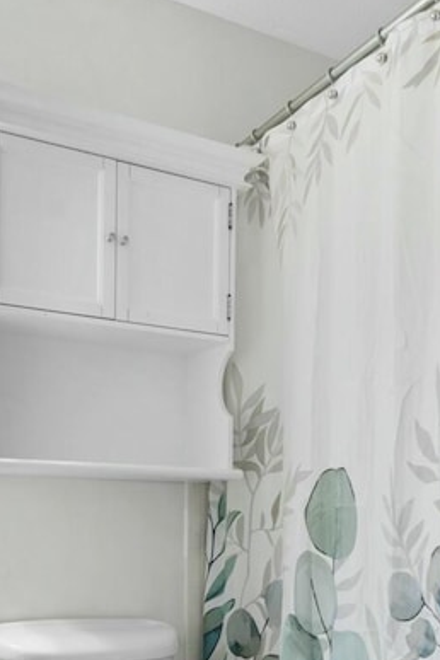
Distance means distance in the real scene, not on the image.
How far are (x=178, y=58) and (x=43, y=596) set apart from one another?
1.54 meters

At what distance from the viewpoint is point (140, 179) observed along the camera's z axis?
2077mm

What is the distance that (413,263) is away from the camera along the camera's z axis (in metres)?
1.66

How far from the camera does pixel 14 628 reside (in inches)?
69.7

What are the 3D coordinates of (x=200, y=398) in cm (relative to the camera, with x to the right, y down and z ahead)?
(-6, 20, 222)

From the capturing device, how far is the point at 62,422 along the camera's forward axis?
2.06 m

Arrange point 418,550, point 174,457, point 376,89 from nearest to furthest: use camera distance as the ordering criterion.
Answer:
point 418,550 → point 376,89 → point 174,457

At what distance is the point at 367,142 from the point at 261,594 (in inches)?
42.0

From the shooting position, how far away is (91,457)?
2078 mm

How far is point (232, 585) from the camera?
206 centimetres

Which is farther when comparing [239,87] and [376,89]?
[239,87]

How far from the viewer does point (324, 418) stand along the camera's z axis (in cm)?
183

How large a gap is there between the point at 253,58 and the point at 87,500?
1.41 meters

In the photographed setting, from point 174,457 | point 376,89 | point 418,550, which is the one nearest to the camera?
point 418,550

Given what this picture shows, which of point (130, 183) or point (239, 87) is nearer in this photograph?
point (130, 183)

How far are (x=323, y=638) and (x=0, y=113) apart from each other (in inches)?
54.0

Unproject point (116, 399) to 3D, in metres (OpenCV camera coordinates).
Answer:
(-0.28, 0.20, 2.17)

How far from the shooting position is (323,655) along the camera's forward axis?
1.69m

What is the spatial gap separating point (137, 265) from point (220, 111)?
27.4 inches

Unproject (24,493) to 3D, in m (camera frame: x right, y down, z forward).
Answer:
(-0.50, 0.42, 1.97)

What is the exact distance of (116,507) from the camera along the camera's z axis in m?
2.10

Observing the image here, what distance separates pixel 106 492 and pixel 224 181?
2.83 feet

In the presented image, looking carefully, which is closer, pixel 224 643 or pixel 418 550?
pixel 418 550
